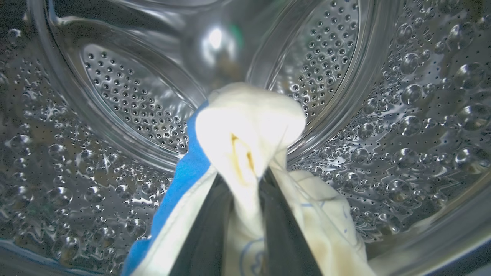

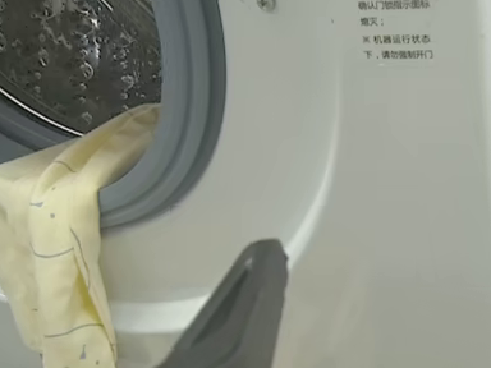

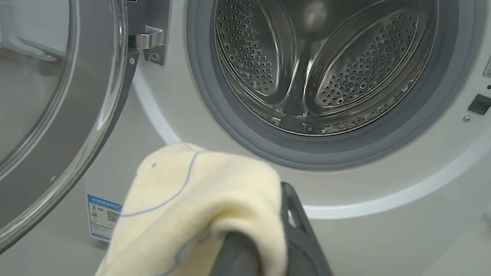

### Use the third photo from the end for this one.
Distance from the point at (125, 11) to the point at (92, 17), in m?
Roughly 0.049 m

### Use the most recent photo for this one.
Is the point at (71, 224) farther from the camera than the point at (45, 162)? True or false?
True

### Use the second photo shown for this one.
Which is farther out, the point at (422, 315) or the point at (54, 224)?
The point at (54, 224)

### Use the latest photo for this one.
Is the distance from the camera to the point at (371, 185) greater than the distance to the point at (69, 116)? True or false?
True

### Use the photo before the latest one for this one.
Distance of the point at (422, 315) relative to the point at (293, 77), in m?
Roughly 0.143 m

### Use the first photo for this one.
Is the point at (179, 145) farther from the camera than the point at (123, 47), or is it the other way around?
The point at (179, 145)

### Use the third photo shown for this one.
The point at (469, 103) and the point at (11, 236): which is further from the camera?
The point at (469, 103)

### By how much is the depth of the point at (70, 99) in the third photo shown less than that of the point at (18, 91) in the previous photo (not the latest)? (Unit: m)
0.297 m

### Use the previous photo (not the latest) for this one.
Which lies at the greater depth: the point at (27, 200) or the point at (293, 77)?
The point at (27, 200)

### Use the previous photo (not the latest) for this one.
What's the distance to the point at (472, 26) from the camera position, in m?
Roughly 0.221 m

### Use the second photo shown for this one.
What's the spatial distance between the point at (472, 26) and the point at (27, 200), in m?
Roughly 0.326 m

